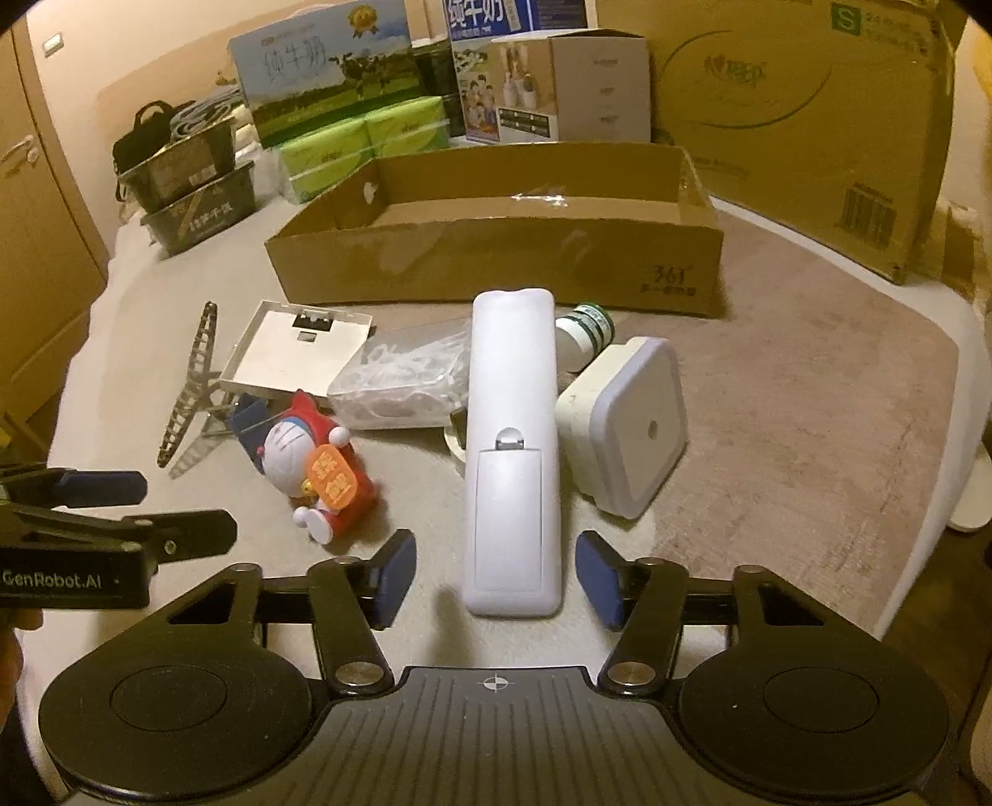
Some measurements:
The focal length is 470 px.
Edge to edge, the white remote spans 37 millimeters.
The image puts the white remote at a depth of 181 millimeters.
